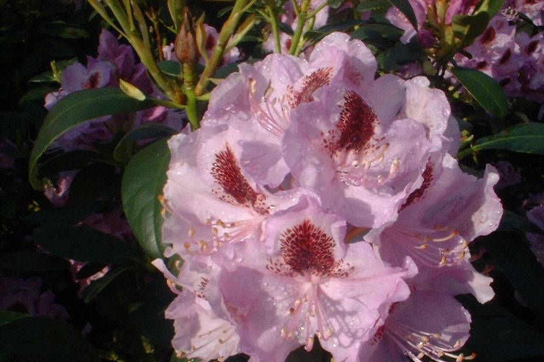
From the viewpoint of this photo, the pink rhododendron blossom at (x=314, y=220) is 30.5 cm away.
The green stem at (x=190, y=95) measures 0.4 cm across.
